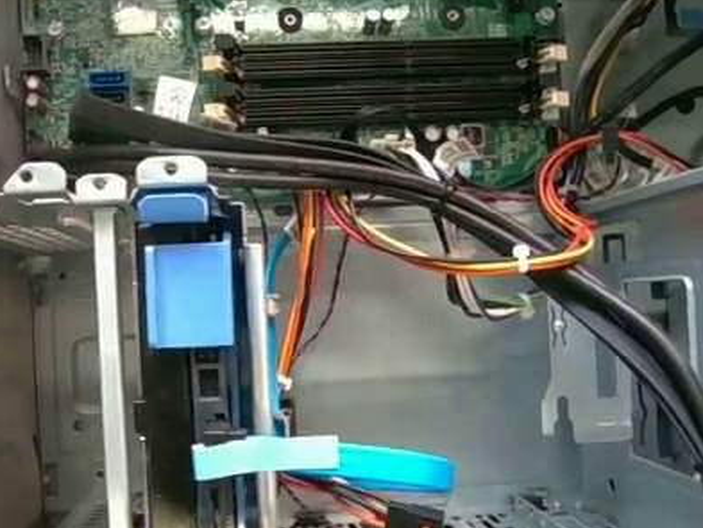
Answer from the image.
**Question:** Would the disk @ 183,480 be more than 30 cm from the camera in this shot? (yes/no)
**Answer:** no

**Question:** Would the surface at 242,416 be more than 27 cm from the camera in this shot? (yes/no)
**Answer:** no

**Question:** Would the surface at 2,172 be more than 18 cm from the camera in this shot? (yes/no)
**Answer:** yes

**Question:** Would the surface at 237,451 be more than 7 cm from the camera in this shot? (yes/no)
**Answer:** yes

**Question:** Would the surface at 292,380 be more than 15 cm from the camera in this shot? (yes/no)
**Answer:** yes

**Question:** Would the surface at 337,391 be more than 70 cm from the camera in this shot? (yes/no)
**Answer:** no

